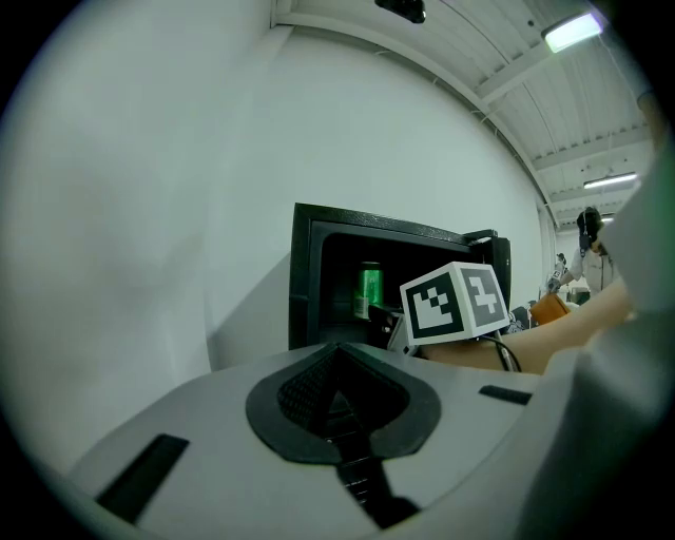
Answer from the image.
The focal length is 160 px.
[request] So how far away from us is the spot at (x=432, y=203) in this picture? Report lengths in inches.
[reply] 28.1 in or so.
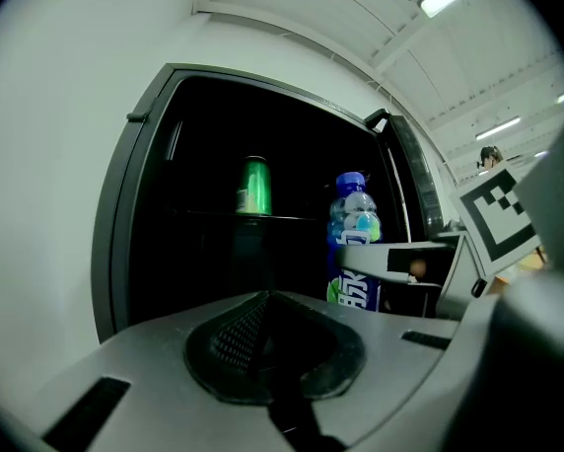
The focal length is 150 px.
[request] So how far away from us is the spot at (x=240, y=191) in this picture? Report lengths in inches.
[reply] 8.9 in or so.
